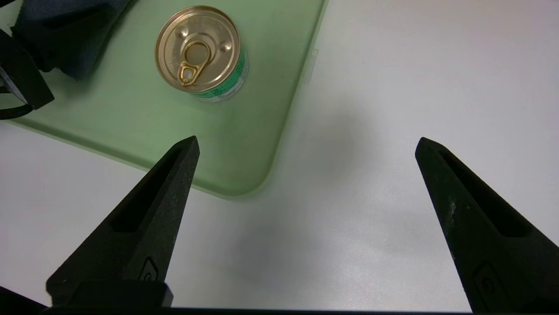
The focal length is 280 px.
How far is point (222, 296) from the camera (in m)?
0.228
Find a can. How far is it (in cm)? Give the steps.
Location: (201, 55)
Edges: (158, 70), (240, 40)
Apparent size = √((240 − 158)² + (70 − 40)²) = 87 px
True size ≈ 6.4 cm
Distance from the camera = focal length × true size ÷ apparent size = 280 × 6.4 ÷ 87 = 20.6 cm
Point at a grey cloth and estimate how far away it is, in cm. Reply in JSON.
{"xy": [78, 66], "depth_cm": 23.7}
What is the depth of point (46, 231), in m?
0.250
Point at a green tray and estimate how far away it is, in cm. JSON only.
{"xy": [117, 114], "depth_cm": 25.0}
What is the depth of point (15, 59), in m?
0.188
